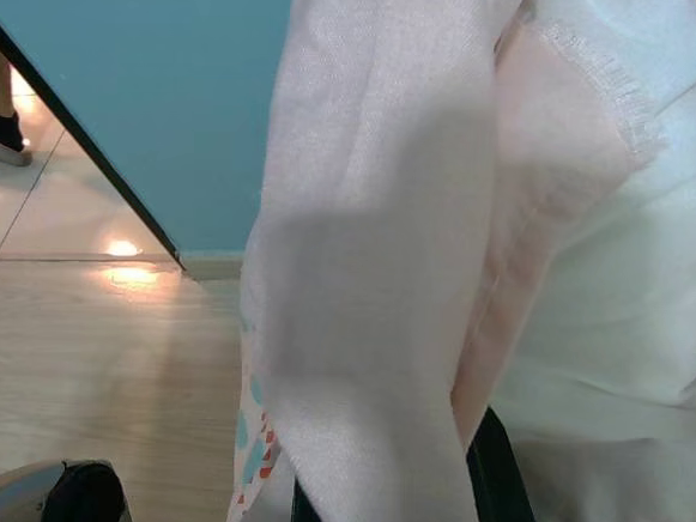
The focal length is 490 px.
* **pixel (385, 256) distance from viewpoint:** 0.065m
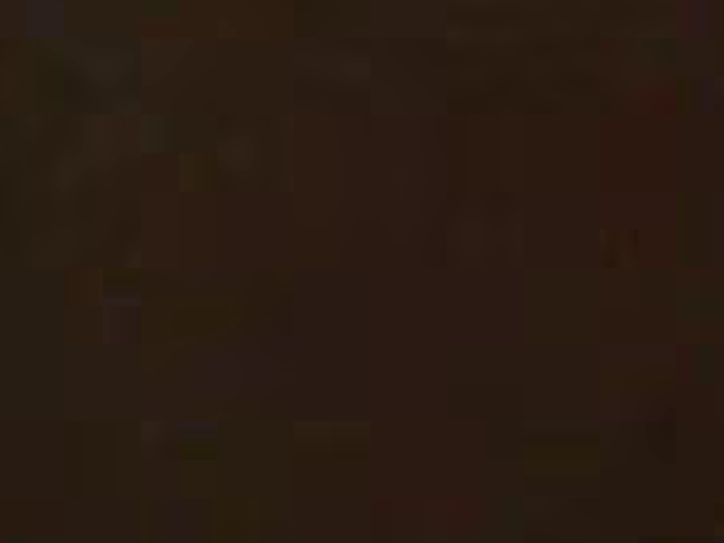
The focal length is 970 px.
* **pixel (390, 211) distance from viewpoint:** 0.034m
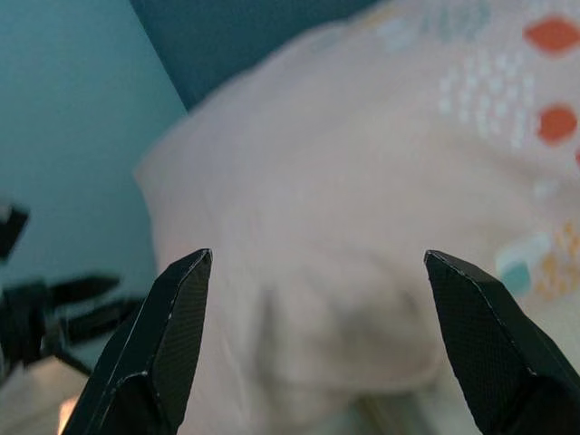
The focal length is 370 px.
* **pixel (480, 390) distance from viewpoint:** 0.079m
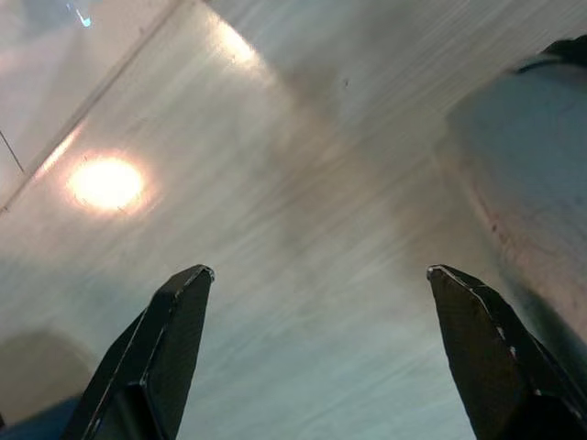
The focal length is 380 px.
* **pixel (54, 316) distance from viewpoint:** 0.511m
